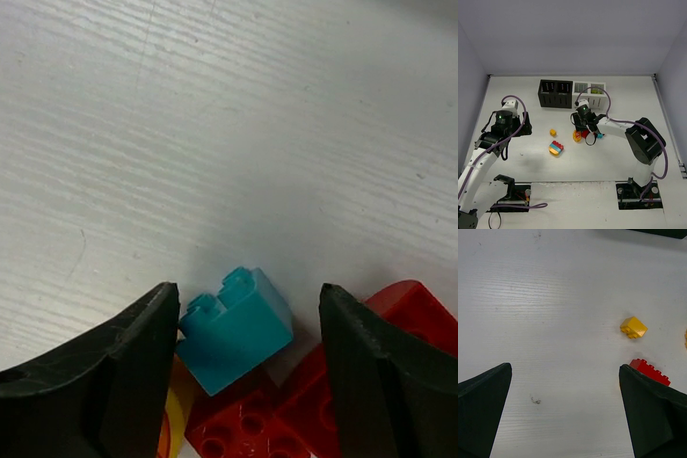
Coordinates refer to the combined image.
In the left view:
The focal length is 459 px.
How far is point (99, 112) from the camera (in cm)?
15.7
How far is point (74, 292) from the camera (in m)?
0.167
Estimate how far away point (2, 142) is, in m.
0.160
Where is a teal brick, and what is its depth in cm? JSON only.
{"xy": [233, 327], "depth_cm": 13.7}
